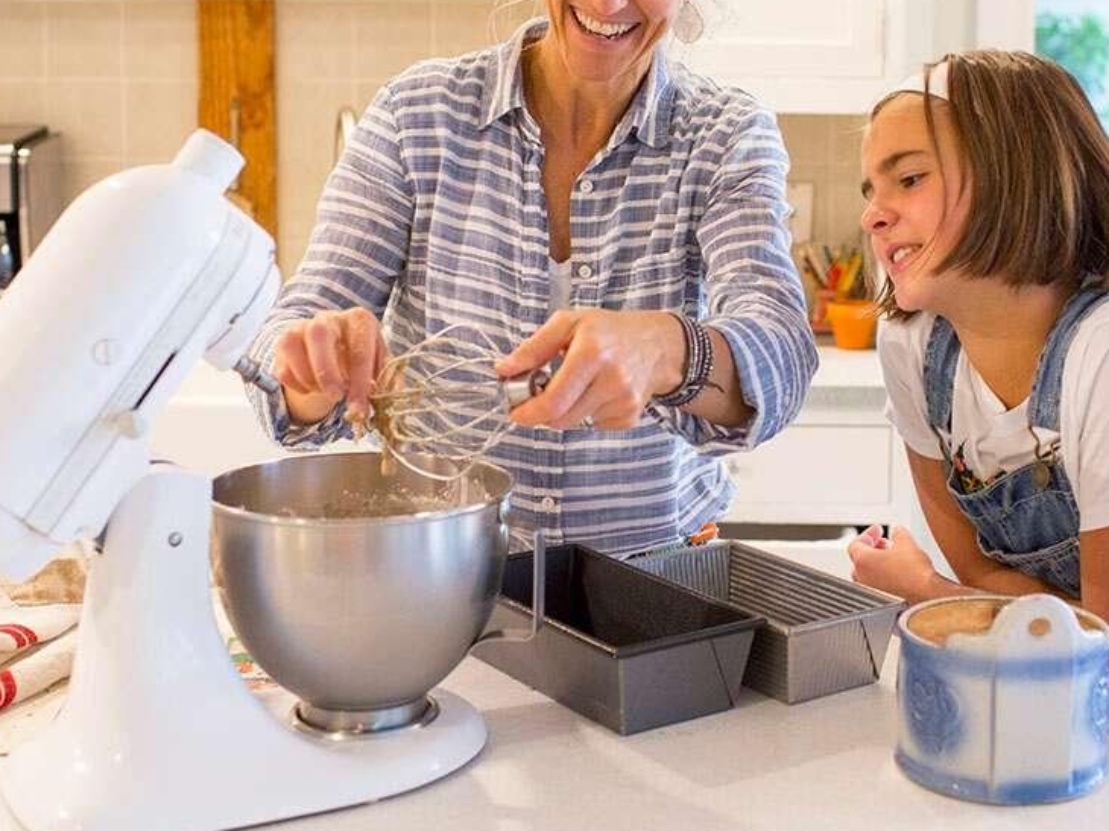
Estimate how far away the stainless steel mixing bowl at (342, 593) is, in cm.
118.8
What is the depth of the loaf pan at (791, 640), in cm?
141.4
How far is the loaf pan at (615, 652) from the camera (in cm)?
135.2
